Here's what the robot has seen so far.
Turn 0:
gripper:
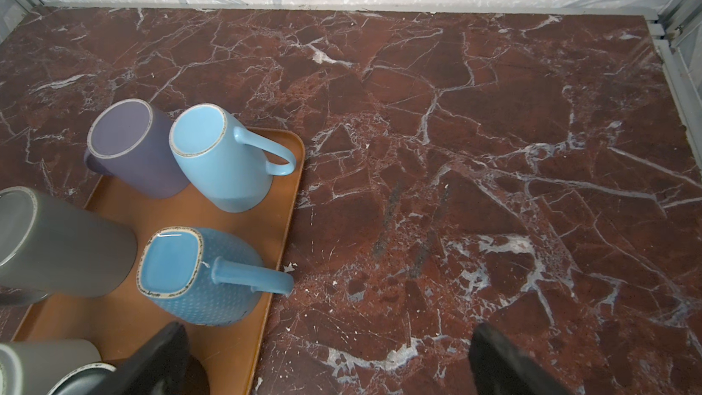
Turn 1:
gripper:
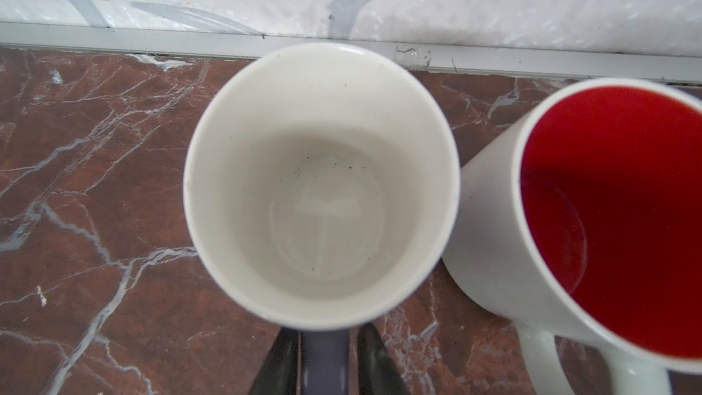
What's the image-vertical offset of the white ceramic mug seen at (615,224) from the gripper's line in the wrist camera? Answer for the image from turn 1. 0.3cm up
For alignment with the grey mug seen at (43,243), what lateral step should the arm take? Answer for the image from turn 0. 23.8cm to the left
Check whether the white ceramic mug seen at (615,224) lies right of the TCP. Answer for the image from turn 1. yes
